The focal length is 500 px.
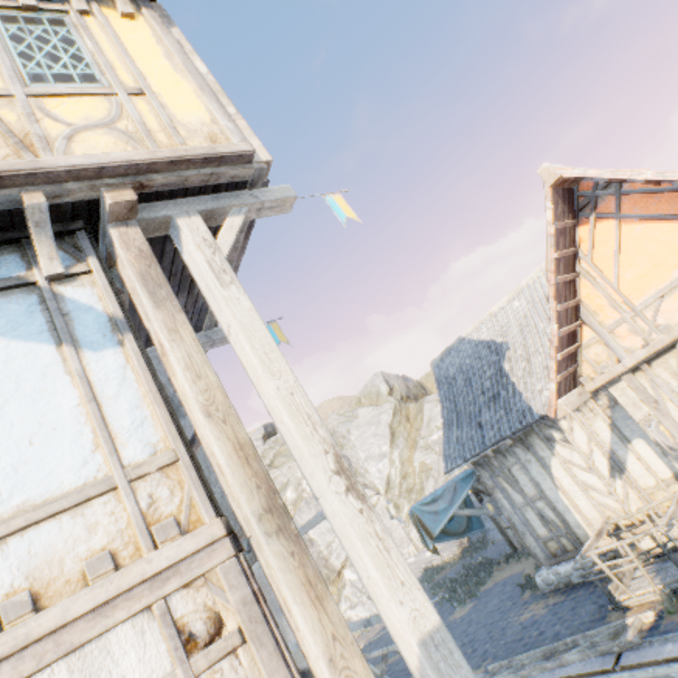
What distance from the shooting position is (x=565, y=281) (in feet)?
27.1

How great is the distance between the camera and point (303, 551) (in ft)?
11.0

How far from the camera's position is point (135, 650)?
2.88 meters

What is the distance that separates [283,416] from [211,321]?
356cm

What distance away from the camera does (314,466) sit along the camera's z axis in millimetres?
3728

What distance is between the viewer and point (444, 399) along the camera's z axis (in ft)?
50.1

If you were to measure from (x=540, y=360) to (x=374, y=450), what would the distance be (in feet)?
84.6

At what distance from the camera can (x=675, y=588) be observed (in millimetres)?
8871

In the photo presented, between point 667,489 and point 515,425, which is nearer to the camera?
point 667,489

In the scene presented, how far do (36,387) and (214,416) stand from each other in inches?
50.0

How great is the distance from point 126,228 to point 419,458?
1316 inches

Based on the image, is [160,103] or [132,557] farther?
[160,103]

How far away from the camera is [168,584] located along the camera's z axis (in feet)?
10.1

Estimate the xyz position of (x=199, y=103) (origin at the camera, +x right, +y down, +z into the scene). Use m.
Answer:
(-1.46, -2.46, 4.94)

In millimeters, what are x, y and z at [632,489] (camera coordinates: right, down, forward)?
(6171, 3141, 11178)

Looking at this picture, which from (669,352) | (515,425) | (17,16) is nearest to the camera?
(17,16)

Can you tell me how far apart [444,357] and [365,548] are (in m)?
13.0

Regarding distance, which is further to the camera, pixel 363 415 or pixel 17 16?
pixel 363 415

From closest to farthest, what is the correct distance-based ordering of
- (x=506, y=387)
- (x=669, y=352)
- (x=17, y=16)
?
(x=17, y=16)
(x=669, y=352)
(x=506, y=387)

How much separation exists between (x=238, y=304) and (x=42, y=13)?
384cm

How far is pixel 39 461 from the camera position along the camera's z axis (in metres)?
3.17

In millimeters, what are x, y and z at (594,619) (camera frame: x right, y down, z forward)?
(4679, 5136, 9827)

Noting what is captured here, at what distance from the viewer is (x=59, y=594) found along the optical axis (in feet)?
9.40
